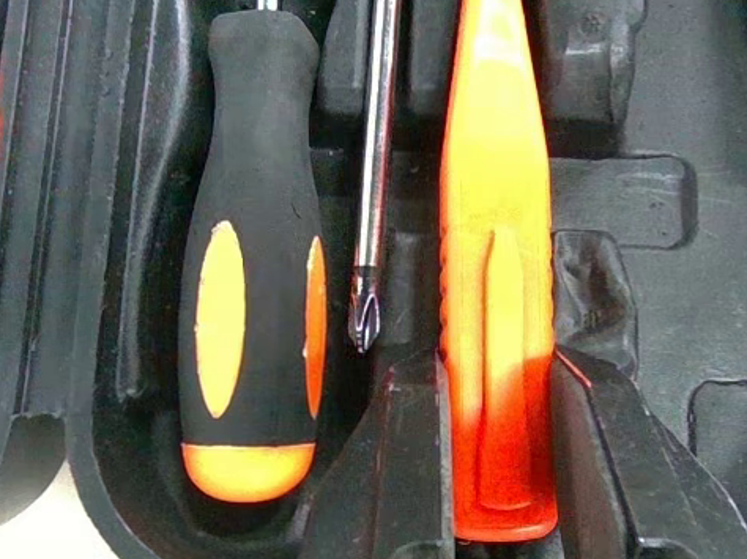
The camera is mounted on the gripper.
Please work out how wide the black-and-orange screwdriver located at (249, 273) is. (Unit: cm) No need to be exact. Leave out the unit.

2

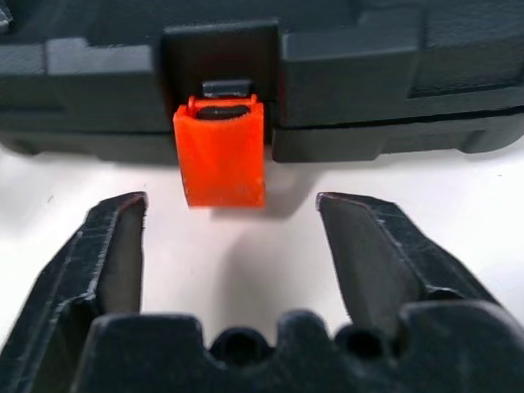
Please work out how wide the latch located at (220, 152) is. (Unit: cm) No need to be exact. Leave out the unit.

3

